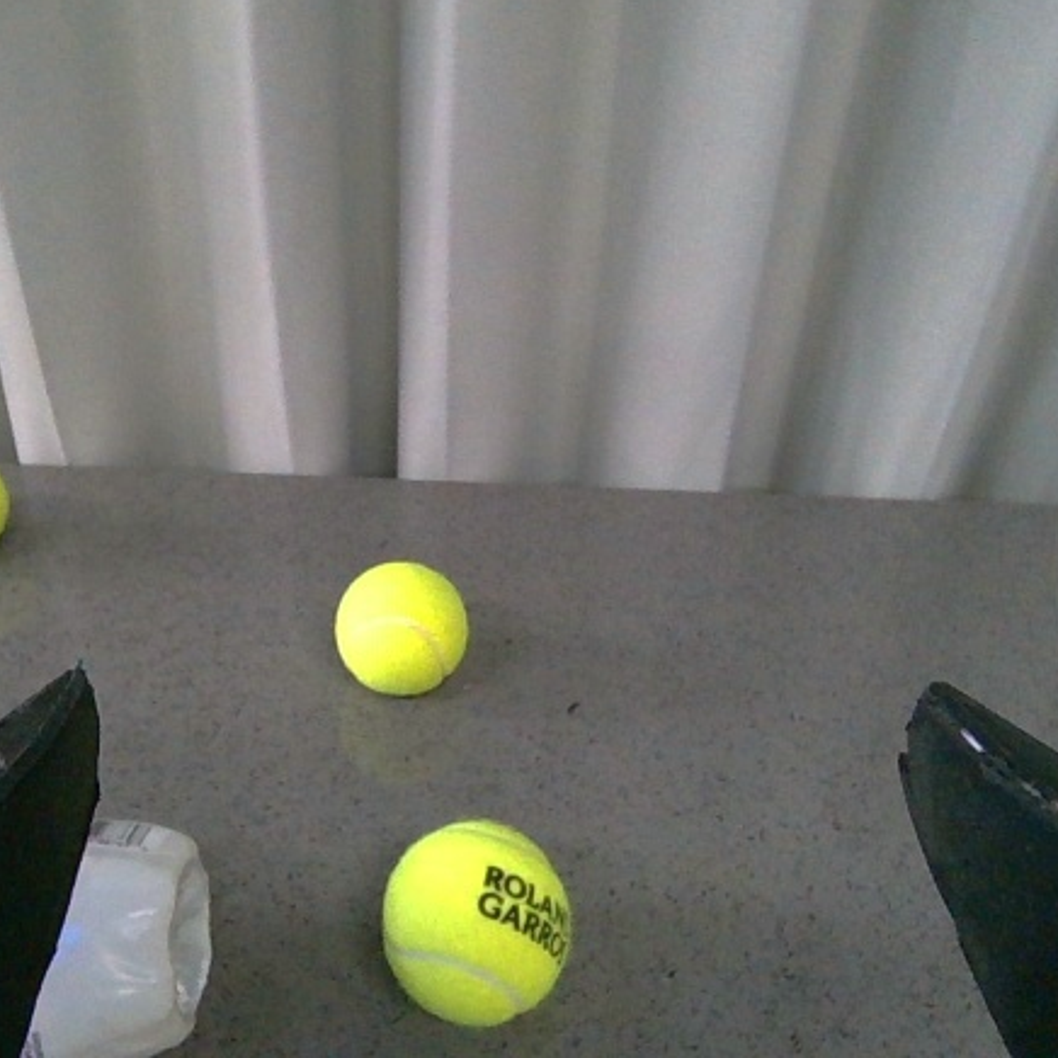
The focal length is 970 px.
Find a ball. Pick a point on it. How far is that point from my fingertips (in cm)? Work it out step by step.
Where the fingertips would meet: at (482, 703), depth ≈ 10.0 cm
Ball: at (479, 913), depth ≈ 32.7 cm
Forward = object depth − fingertip depth = 32.7 − 10.0 = 22.7 cm
Right of the fingertips ≈ 1.7 cm
Down from the fingertips ≈ 12.2 cm
Total distance = √(forward² + right² + down²) = √(22.7² + 1.7² + 12.2²) = 25.8 cm
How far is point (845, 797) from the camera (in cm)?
44.7
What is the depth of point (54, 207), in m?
0.610
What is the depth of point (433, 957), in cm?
32.7
